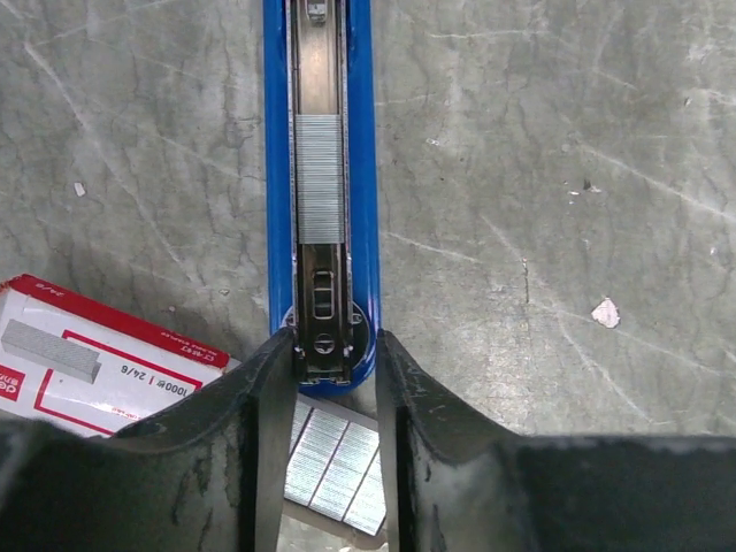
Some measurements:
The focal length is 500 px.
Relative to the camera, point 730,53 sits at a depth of 167 mm.
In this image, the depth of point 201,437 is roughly 69 mm.
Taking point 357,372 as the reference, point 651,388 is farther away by 39 mm.
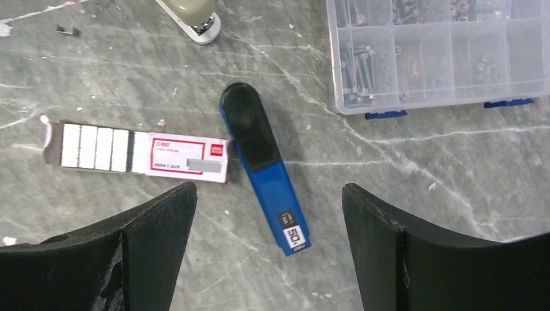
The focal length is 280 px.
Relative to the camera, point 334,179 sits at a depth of 268 mm.
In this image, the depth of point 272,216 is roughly 220 mm.
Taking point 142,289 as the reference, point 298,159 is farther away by 172 mm.
